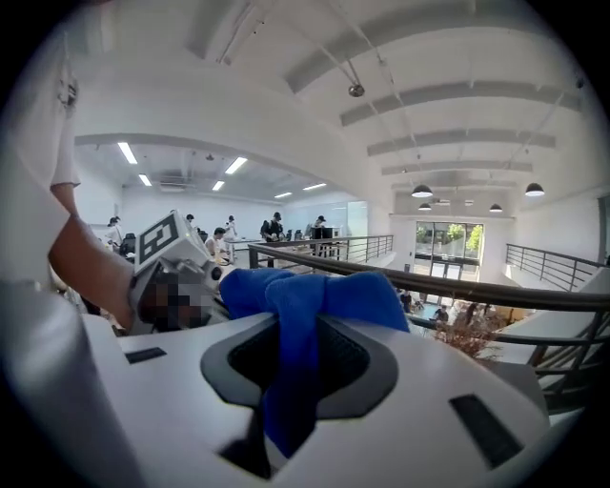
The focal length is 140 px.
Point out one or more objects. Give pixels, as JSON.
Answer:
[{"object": "cloth", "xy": [306, 306]}]

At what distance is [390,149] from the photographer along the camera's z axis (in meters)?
3.21

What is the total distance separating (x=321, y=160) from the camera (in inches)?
99.64

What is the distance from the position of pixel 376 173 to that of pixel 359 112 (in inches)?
101.57

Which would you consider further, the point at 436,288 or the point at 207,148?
the point at 207,148

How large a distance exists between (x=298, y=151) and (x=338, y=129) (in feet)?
5.26

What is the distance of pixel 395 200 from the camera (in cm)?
573.7

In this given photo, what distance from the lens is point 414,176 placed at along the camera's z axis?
4.33 meters

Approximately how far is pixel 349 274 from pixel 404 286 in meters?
0.30

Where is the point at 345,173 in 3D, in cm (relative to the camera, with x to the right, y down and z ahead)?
(96.6, -161.3, 313.9)

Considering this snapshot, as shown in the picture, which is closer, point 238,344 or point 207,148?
point 238,344

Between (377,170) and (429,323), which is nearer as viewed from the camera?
(429,323)

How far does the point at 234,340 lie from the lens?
61 mm

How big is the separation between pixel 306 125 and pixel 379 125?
6.008 ft

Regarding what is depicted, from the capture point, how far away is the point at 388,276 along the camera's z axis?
2.069 feet

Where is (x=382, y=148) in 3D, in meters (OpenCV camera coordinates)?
(2.202, -2.656, 3.344)

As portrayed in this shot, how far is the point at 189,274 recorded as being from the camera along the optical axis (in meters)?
0.12

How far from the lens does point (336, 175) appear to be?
2905 millimetres
